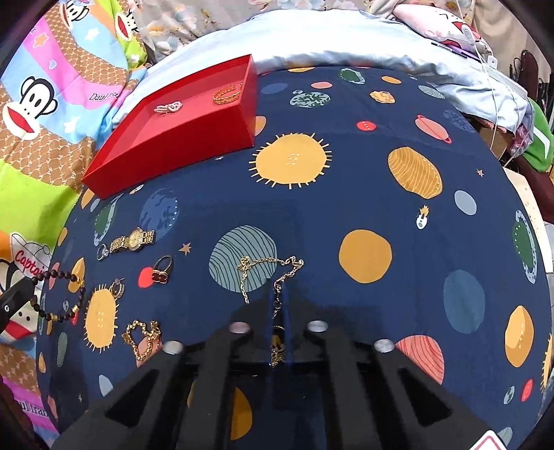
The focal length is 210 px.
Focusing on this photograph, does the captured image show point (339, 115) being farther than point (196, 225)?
Yes

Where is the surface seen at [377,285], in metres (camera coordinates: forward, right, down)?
(0.113, 0.058, 0.031)

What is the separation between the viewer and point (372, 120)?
0.19m

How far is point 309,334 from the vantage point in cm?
7.6

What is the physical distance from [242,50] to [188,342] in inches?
21.40

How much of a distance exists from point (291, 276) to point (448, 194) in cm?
14.2

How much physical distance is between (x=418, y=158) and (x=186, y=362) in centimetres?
21.4

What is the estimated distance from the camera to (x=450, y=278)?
10.2 centimetres

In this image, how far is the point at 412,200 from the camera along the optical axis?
0.14 m

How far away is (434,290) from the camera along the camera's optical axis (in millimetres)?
102

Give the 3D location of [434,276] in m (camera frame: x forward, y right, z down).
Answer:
(0.106, 0.098, 0.027)

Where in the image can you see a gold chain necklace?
(244, 264)

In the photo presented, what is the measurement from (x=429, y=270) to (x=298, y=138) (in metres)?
0.16

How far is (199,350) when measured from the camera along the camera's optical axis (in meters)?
0.07

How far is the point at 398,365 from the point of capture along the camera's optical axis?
0.05 metres

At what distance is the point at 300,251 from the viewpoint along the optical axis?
0.14 m

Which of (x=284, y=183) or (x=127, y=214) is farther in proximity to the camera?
(x=127, y=214)

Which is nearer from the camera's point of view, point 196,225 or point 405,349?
point 405,349
